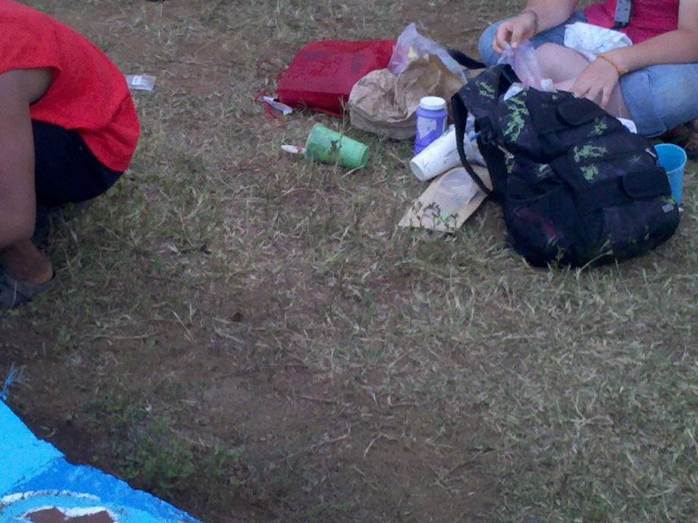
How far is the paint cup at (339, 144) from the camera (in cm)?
390.0
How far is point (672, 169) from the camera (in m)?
3.619
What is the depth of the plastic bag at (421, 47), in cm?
419.1
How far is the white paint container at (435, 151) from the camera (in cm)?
377.3
